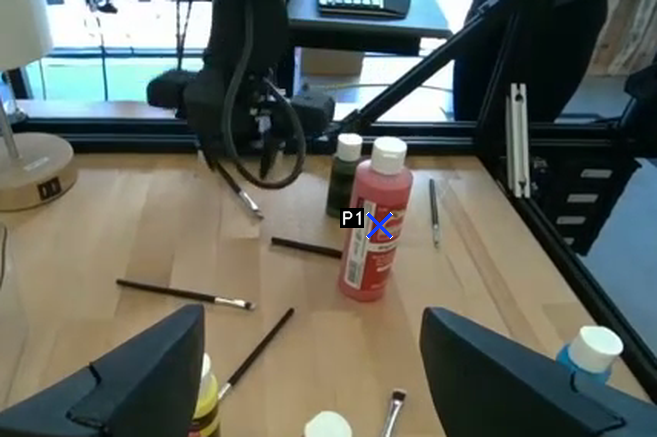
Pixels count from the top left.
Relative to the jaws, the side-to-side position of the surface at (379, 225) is 8.9 centimetres to the right.
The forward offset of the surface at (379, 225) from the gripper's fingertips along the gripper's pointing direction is 31.7 centimetres.
